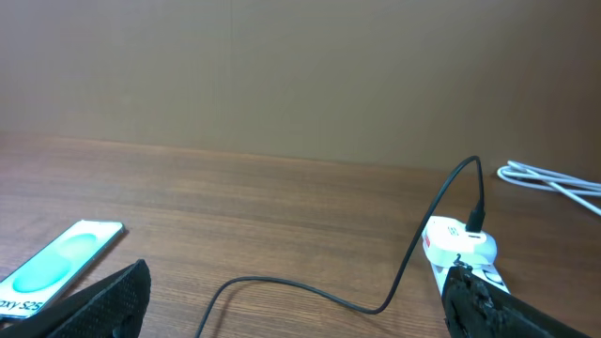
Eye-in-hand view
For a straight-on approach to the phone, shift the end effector 269 mm left and 165 mm down.
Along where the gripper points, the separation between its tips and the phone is 156 mm.
